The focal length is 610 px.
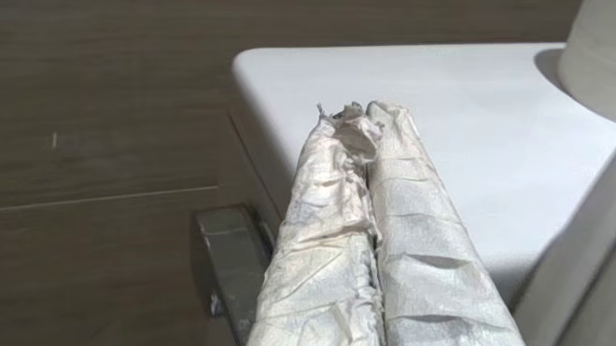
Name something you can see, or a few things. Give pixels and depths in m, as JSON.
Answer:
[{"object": "tank", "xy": [450, 126], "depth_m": 0.307}]

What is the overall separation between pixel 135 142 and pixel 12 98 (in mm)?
98

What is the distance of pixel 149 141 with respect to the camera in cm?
49.4

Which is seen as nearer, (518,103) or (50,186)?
(518,103)

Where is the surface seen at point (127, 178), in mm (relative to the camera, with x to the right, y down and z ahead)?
(-151, 4, 506)

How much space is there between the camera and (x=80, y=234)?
0.52 m

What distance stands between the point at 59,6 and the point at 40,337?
0.32m

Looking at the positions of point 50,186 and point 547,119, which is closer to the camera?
point 547,119

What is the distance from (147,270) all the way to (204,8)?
0.25m

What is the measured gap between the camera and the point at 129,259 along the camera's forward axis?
1.805 ft

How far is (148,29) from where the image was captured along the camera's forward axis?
17.51 inches

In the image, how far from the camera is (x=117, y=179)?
502 mm

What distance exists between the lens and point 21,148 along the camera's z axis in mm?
455

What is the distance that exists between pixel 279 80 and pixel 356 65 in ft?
0.18

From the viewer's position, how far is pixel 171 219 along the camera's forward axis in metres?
0.55

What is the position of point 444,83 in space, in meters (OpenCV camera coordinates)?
(0.079, -0.052, 0.350)

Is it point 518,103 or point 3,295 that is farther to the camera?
point 3,295

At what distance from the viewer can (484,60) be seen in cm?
38.6
